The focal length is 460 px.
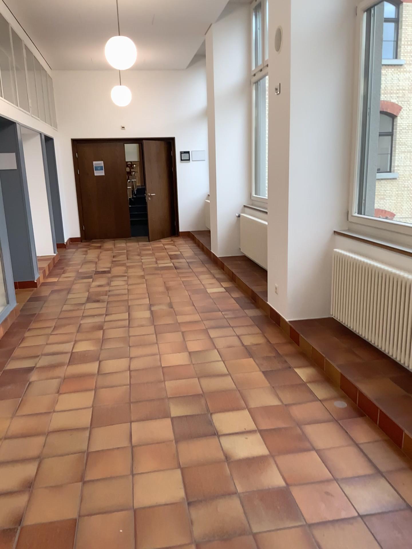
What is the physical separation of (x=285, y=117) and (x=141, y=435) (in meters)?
2.83

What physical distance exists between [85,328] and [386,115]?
344 cm

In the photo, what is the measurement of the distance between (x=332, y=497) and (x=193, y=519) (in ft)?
2.20

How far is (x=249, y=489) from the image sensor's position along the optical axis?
2238 millimetres

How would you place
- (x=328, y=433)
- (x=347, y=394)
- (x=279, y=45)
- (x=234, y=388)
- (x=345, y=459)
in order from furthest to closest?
(x=279, y=45) > (x=234, y=388) > (x=347, y=394) > (x=328, y=433) > (x=345, y=459)

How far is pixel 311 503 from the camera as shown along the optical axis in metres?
2.13

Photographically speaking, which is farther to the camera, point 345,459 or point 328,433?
point 328,433

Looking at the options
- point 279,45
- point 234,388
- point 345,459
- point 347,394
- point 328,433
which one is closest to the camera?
point 345,459

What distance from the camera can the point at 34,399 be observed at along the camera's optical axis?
10.4ft

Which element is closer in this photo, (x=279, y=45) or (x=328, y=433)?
(x=328, y=433)

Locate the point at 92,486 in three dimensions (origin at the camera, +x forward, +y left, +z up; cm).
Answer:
(228, 56, -109)

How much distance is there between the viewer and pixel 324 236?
4141 mm

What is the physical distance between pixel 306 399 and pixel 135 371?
1.33 m

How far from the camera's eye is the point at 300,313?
14.2ft

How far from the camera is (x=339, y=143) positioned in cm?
397

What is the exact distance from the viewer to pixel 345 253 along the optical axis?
3734 mm

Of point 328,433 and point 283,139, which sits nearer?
point 328,433

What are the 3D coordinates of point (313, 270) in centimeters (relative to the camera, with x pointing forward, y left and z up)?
(417, -99, -2)

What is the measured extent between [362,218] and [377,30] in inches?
61.1

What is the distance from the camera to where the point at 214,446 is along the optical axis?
2594mm

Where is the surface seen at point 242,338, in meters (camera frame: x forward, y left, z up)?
(4.22, -0.35, -0.65)

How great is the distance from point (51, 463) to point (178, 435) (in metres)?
0.71

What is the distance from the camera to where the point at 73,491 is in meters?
2.26
